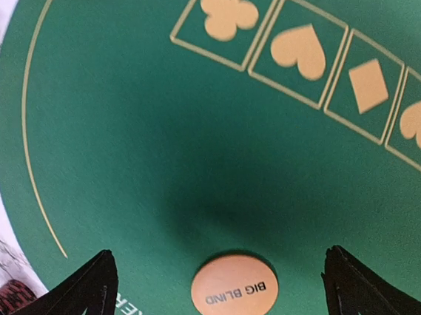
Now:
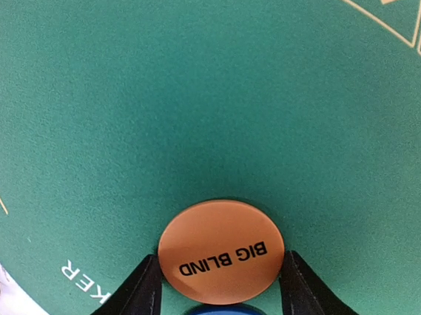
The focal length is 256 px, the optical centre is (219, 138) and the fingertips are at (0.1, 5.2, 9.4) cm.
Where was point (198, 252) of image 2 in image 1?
[218, 289]
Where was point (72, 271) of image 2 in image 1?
[120, 301]
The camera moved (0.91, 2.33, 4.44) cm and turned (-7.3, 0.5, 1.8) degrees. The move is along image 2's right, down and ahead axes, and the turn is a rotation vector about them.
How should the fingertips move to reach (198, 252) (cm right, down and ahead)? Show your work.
Match in image 1: (218, 289)
Lens distortion: too large to triangulate
Depth ≈ 8.9 cm
Right of the camera ≈ -0.8 cm
Down from the camera ≈ 4.3 cm
From the fingertips = (right, down, depth) - fingertips = (-0.8, 4.3, 8.9) - (0.1, 5.2, 9.4) = (-0.9, -0.9, -0.5) cm
Would closing now pinch that exact spot? maybe
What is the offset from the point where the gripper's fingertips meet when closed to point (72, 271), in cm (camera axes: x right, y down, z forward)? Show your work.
Match in image 1: (120, 301)
Lens distortion: too large to triangulate
Depth ≈ 9.5 cm
Right of the camera ≈ -6.8 cm
Down from the camera ≈ 6.3 cm
From the fingertips = (right, down, depth) - fingertips = (-6.8, 6.3, 9.5) - (0.1, 5.2, 9.4) = (-6.9, 1.1, 0.1) cm
Would closing now pinch that exact spot? no
